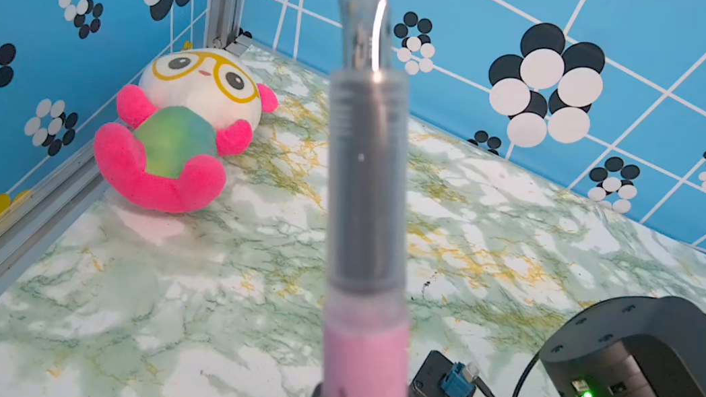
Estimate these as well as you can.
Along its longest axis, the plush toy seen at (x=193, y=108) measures 7 in.
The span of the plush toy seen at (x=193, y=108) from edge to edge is 4 in.
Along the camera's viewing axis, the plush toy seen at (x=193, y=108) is 17 in out.
